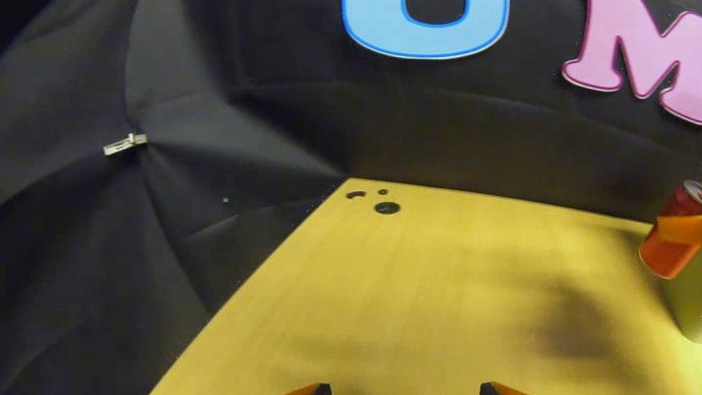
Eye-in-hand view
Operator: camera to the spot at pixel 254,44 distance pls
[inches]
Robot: 23.3 inches
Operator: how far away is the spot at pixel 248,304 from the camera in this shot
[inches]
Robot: 16.1 inches
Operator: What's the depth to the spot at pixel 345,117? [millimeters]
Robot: 661 millimeters
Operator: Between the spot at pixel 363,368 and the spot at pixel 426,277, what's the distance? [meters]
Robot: 0.199 meters
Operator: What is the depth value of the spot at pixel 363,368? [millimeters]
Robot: 296 millimeters
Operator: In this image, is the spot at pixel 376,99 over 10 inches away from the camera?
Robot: Yes
